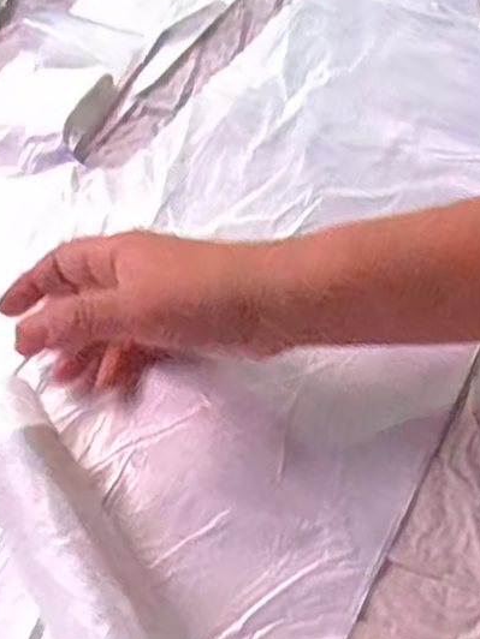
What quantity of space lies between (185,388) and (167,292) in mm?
81

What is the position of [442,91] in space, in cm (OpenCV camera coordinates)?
(11.4, -12.9, 47.0)

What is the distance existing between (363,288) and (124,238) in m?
0.107

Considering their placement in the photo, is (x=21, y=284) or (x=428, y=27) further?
(x=428, y=27)

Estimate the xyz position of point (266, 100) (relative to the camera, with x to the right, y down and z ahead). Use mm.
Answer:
(15, -124, 469)

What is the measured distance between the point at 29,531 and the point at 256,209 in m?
0.203

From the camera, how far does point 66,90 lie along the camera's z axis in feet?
1.543

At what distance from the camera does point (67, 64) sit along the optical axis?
0.484 meters

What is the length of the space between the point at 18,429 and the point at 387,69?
0.957 feet

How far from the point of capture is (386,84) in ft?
1.555

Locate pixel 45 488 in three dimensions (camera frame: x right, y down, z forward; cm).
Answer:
(-7.8, 6.7, 33.2)

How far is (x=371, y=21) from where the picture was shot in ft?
1.621

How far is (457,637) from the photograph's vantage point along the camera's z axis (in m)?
0.336

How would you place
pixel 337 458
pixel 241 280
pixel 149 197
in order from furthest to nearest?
pixel 149 197
pixel 337 458
pixel 241 280

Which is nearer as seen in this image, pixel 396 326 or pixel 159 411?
pixel 396 326

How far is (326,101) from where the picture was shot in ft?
1.530

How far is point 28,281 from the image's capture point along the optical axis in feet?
1.239

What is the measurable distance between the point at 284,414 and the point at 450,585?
10.3cm

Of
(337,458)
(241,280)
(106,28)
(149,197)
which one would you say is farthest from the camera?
(106,28)

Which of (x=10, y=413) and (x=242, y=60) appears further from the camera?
(x=242, y=60)

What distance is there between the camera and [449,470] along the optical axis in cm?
36.6

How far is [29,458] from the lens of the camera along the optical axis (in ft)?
1.107

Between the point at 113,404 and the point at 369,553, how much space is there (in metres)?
0.137
